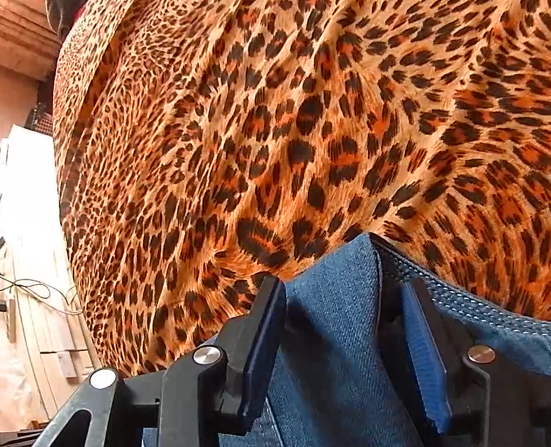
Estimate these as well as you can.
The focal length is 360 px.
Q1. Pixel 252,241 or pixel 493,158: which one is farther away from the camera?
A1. pixel 252,241

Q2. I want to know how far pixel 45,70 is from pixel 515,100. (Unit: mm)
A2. 3184

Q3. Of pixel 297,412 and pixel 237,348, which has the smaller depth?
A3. pixel 237,348

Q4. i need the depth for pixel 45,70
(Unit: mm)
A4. 2306

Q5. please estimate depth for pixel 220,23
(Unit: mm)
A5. 245

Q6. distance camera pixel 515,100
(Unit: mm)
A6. 129

